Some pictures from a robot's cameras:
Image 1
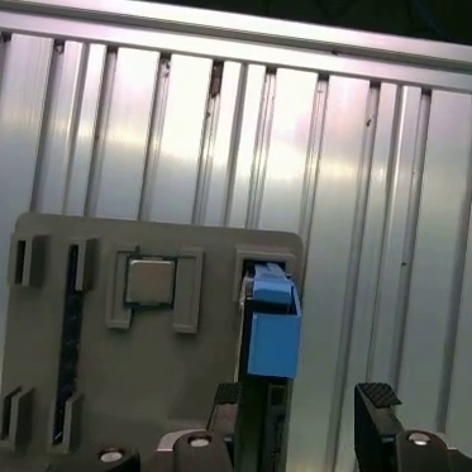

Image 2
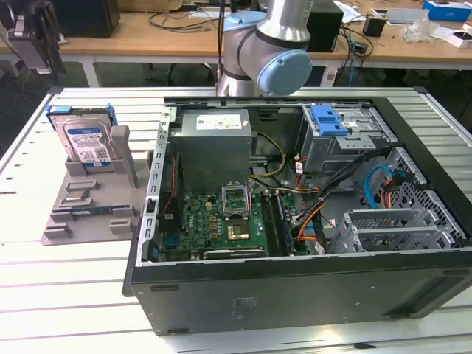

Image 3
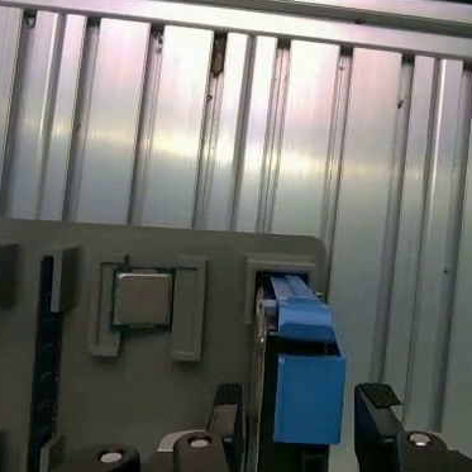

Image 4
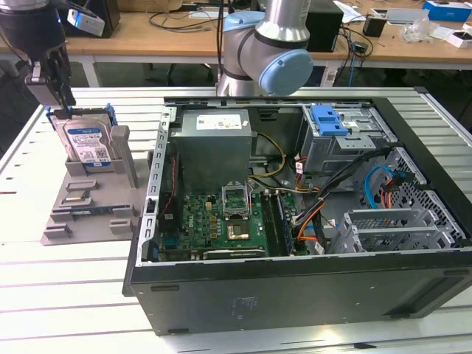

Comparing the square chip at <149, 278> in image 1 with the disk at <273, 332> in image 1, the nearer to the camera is the disk.
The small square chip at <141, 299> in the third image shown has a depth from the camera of twenty-nine centimetres.
